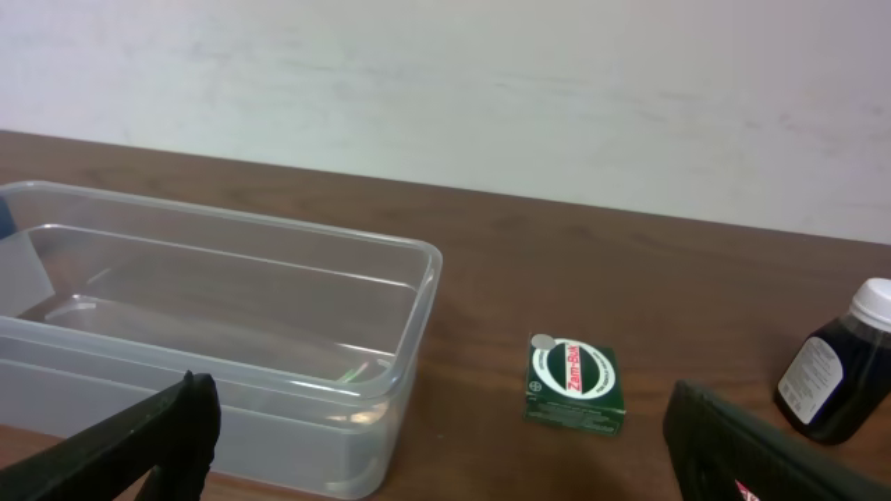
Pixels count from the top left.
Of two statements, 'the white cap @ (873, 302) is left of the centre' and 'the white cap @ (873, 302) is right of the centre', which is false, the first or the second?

the first

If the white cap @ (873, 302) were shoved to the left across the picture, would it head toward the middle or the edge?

the middle

